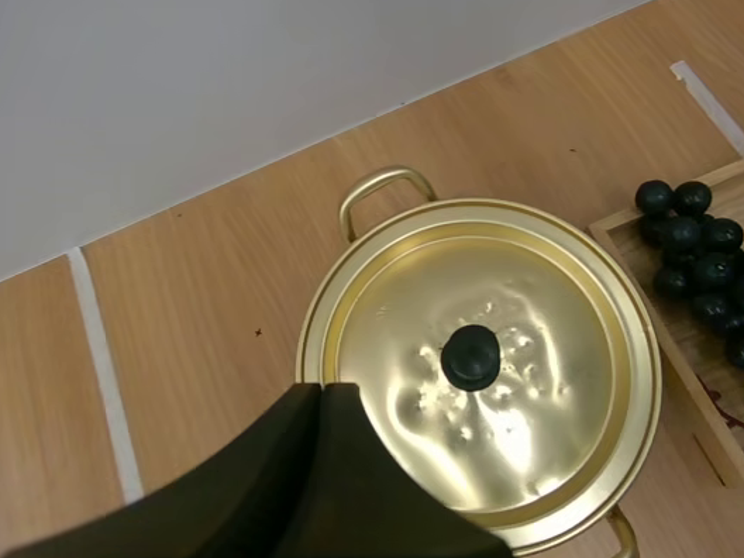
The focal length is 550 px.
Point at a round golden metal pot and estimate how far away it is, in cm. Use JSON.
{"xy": [534, 451], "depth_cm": 24.8}
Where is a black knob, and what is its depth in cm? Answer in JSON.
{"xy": [471, 352], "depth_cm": 23.8}
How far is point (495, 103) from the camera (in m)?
0.40
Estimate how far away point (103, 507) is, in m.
0.33
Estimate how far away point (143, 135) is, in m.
0.33
